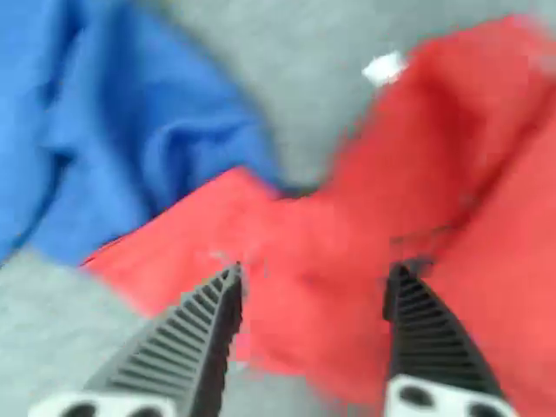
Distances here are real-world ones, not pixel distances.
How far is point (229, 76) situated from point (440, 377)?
20.4 centimetres

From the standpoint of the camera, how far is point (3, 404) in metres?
0.253

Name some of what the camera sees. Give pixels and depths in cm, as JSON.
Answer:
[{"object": "blue cloth", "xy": [131, 130], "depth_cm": 19.8}, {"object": "red cloth", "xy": [452, 156], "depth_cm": 24.3}]

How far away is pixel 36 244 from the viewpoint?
234 millimetres

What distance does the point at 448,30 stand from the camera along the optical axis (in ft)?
0.800

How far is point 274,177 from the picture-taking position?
0.734ft

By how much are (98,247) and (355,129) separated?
0.557 ft

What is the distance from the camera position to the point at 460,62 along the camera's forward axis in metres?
0.231

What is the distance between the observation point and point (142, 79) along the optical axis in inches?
8.01

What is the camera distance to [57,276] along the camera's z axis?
24.4 centimetres

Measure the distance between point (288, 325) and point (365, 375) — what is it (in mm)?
61

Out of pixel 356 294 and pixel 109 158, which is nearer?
pixel 109 158

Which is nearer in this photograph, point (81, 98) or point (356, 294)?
point (81, 98)

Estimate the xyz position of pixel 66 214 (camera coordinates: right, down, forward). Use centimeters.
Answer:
(-12.2, 0.3, 22.9)

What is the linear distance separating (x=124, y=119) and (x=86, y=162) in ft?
0.093

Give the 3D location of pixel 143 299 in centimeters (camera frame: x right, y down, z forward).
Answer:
(-7.6, 5.1, 22.5)

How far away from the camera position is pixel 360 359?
0.256 m
